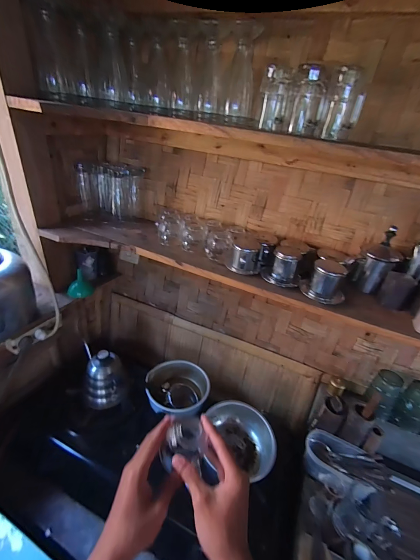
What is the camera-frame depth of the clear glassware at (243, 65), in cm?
64.7
